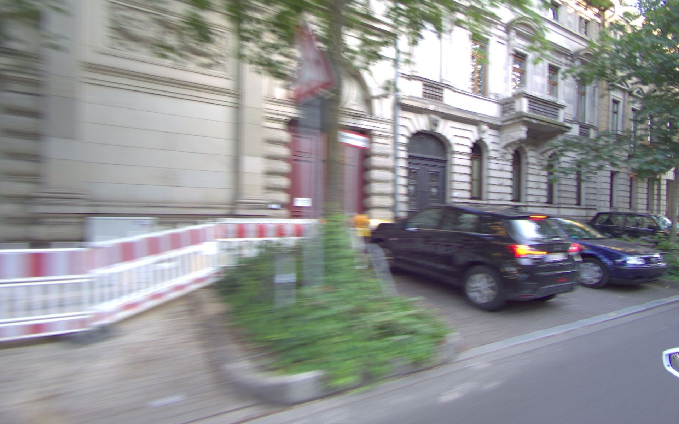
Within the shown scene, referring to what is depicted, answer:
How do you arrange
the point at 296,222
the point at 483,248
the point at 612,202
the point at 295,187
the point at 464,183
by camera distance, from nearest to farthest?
the point at 483,248, the point at 296,222, the point at 295,187, the point at 464,183, the point at 612,202

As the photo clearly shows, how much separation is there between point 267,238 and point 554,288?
16.5 ft

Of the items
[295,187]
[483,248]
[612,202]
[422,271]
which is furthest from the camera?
[612,202]

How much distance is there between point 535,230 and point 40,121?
9631 mm

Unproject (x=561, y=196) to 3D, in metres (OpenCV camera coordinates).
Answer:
(10.62, -0.85, 16.87)

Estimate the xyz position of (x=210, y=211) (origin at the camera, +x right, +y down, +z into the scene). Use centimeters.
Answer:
(-321, -8, 853)

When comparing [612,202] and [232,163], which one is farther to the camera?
[612,202]

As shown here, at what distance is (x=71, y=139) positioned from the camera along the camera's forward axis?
7.08 meters

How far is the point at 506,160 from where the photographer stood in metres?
14.6

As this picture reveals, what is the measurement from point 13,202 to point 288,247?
212 inches

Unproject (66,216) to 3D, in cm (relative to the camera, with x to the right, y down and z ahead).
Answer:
(-555, 4, 701)

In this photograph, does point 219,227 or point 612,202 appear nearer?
point 219,227

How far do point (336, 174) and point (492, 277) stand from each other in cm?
302

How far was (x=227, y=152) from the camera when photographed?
8.83 m

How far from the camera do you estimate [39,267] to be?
3754mm

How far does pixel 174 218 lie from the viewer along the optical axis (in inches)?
323

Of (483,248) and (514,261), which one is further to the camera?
(483,248)

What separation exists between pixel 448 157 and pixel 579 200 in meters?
9.73

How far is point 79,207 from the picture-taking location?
705cm

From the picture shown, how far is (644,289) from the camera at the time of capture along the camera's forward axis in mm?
7465

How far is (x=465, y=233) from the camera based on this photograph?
22.9 ft

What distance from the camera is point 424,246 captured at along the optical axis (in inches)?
347

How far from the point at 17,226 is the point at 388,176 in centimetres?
917
